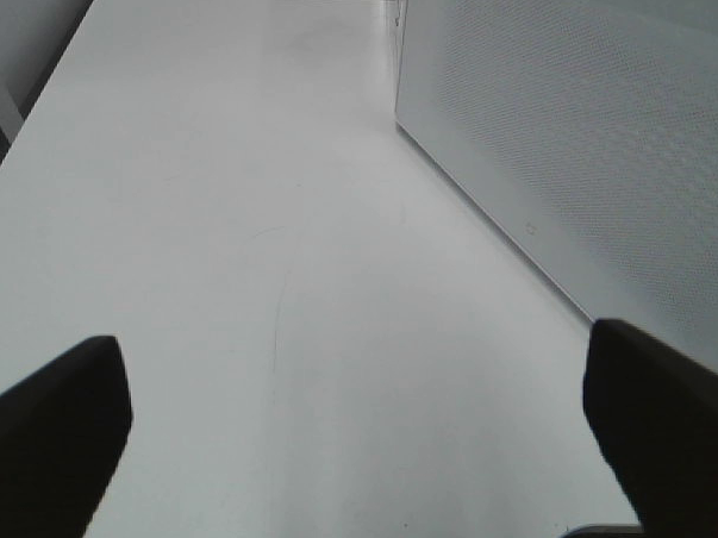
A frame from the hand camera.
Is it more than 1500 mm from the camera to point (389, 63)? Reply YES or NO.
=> NO
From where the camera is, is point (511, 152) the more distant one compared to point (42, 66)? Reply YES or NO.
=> NO
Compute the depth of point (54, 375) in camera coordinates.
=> 100 mm
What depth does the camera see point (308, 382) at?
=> 369 mm
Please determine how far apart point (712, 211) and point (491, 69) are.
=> 171 mm
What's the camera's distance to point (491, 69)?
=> 390 mm
